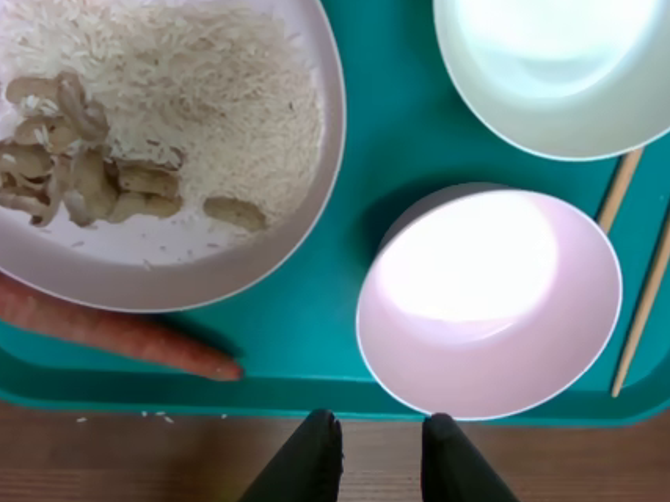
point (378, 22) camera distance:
21 cm
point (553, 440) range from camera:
32 cm
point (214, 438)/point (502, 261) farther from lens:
Point (214, 438)
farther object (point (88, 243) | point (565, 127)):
Point (88, 243)
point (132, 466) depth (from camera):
32 cm
